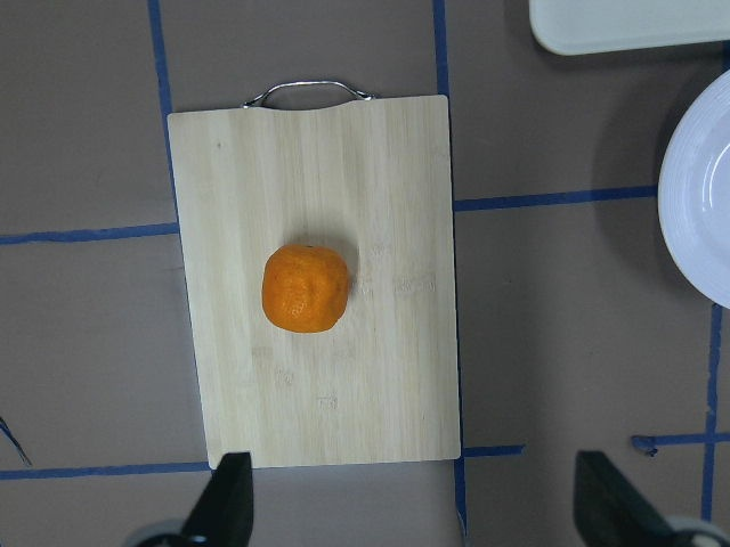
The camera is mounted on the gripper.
Question: Shift needed to aim at the orange at (305,290), excluding any forward motion? Measure in cm. No need to be exact.
Answer: 6 cm left, 2 cm up

